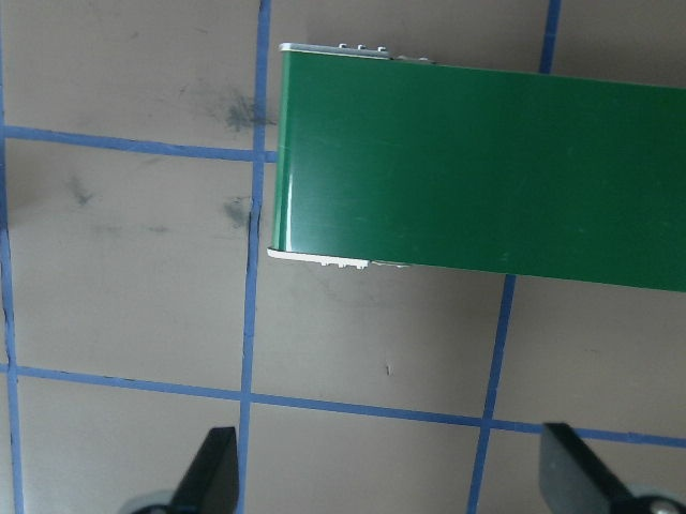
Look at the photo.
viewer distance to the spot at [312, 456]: 508 mm
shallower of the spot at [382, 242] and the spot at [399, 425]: the spot at [382, 242]
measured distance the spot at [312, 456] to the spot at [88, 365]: 245 mm
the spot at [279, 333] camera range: 482 mm
